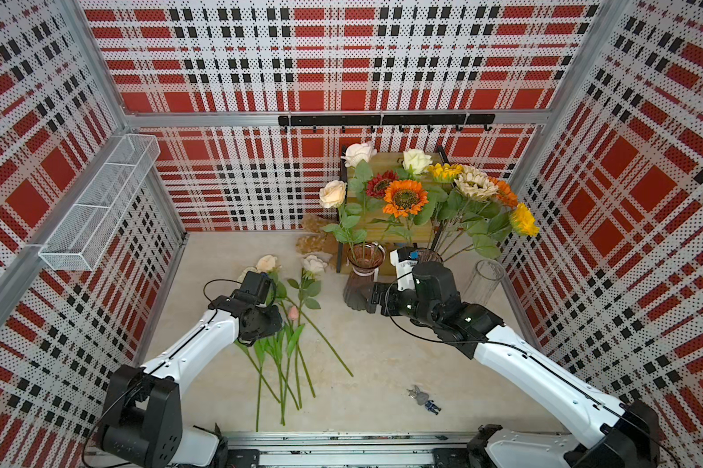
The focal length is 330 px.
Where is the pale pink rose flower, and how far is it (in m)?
(359, 155), 0.796 m
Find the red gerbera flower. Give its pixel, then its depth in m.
(376, 185), 0.790 m
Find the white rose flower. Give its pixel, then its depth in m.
(416, 161), 0.801 m
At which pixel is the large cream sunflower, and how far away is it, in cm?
(473, 181), 75.6 cm
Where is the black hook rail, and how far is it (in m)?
(307, 120), 0.902 m
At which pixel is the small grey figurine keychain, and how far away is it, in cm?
(422, 398), 83.5 cm
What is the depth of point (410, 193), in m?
0.71
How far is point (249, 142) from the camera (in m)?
1.00
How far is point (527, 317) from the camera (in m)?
1.07
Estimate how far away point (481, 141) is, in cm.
100.1
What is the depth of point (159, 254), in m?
1.15
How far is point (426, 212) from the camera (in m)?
0.73
